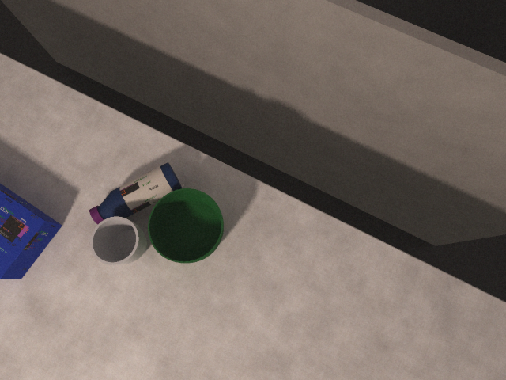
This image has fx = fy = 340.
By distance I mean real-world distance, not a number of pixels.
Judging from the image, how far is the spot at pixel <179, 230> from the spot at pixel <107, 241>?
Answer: 12cm
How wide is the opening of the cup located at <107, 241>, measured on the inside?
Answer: 7cm
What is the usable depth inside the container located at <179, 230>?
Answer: 6cm
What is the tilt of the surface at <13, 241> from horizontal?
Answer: 0°
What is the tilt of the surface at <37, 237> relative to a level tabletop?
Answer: 89°
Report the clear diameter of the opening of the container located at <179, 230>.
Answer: 11cm
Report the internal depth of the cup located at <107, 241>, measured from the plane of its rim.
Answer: 7cm
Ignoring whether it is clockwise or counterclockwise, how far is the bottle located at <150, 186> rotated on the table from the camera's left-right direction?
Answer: 29°
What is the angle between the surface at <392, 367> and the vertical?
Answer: 90°
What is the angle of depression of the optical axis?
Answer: 76°
